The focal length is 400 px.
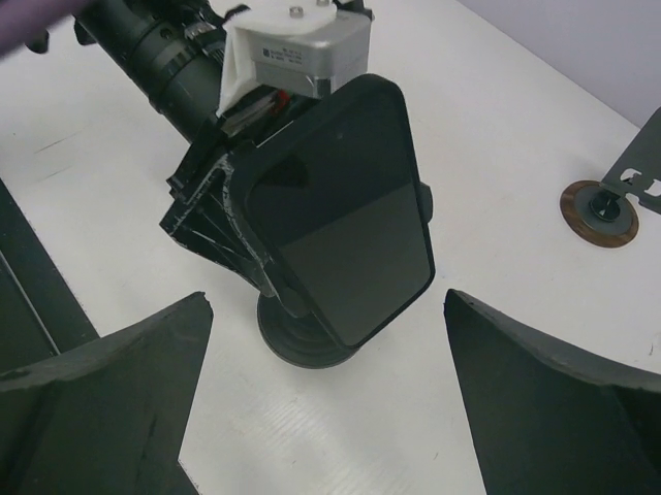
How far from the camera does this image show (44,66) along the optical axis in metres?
0.512

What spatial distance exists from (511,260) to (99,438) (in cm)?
44.1

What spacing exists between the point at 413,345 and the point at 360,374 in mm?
59

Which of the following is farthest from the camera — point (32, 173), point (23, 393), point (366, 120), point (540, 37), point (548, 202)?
point (540, 37)

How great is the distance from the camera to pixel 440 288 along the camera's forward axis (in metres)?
0.420

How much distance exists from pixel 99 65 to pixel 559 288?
625mm

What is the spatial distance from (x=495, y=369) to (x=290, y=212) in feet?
0.282

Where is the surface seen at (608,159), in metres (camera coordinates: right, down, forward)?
(0.371, -0.125, 0.533)

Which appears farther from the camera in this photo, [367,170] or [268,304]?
[268,304]

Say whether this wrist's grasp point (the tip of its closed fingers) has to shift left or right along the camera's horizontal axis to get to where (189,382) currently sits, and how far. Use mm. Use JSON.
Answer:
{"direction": "left", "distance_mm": 43}

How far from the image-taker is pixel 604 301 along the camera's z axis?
16.98 inches

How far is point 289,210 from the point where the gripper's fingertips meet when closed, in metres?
0.036

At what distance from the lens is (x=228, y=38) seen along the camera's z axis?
0.175 metres

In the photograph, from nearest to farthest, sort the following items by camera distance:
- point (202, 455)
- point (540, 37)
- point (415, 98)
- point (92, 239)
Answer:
point (202, 455)
point (92, 239)
point (415, 98)
point (540, 37)

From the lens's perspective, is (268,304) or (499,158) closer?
(268,304)

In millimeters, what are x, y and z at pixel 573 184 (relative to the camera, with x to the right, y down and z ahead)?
(302, -86, 499)

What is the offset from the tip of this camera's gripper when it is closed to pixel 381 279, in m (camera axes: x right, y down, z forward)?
(0.028, -0.003, 0.066)

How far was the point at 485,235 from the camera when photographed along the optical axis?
0.456 m

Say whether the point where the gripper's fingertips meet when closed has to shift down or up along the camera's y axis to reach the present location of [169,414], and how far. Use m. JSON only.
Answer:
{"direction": "down", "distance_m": 0.027}

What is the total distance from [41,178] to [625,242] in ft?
2.172

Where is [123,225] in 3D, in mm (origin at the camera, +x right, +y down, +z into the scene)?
(-217, -29, 418)

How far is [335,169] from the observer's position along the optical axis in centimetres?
15.0

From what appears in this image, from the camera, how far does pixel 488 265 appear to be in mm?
438

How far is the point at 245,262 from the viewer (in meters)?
0.259

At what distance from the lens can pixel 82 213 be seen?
42.0 centimetres

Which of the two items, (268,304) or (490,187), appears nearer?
(268,304)

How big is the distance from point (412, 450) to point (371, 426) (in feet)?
0.131
